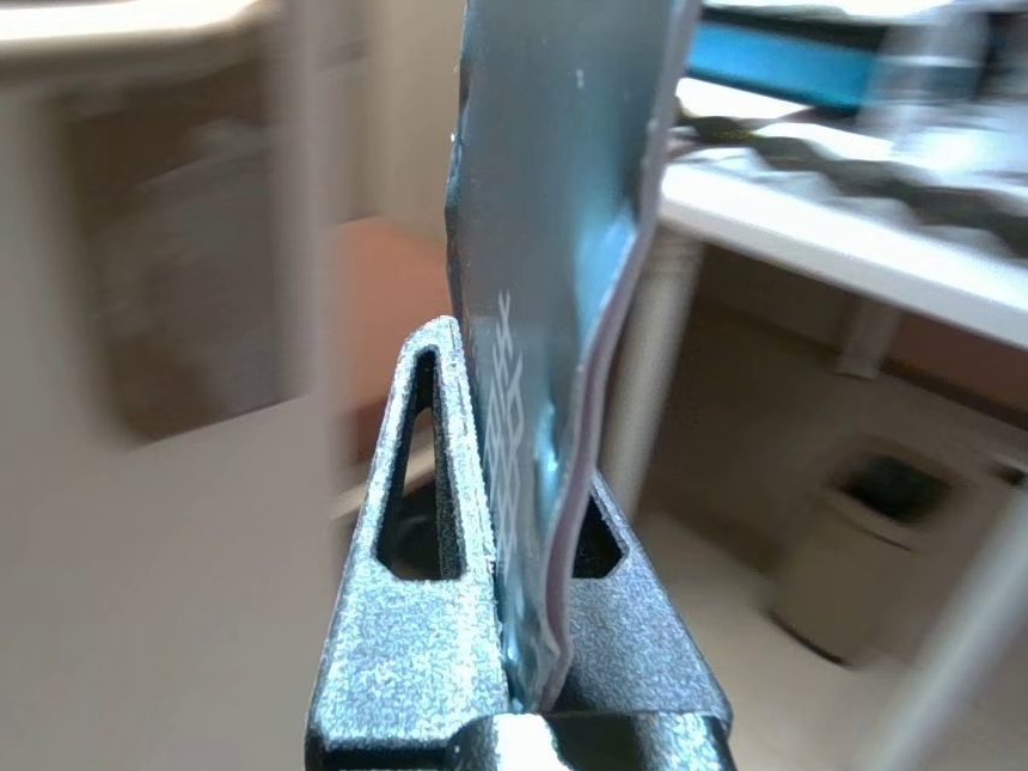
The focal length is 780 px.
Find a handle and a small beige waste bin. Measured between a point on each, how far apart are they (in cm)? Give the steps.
Handle: pixel (184, 8), depth: about 18.4 cm
Small beige waste bin: pixel (849, 564), depth: about 114.0 cm
Gap in the image plane: about 79.5 cm
Depth gap = 114.0 - 18.4 = 95.6 cm
Straight-line distance = sqrt(gap in the image plane^2 + depth gap^2) = sqrt(79.5^2 + 95.6^2) = 124.3 cm
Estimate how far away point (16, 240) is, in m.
0.24
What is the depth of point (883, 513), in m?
1.16
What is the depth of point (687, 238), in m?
0.94
